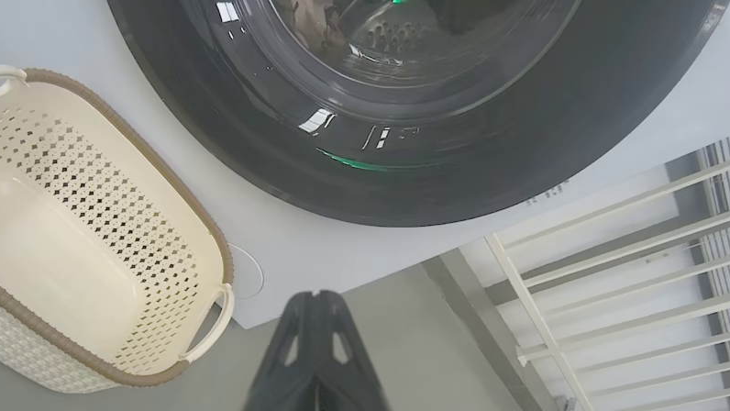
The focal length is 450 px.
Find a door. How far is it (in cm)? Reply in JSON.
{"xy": [254, 115], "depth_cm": 39.0}
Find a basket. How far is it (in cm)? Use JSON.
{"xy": [45, 235], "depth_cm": 48.6}
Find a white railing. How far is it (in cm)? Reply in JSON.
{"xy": [658, 316], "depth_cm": 153.9}
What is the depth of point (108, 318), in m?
0.506
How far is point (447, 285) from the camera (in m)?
1.504
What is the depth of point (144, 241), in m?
0.527
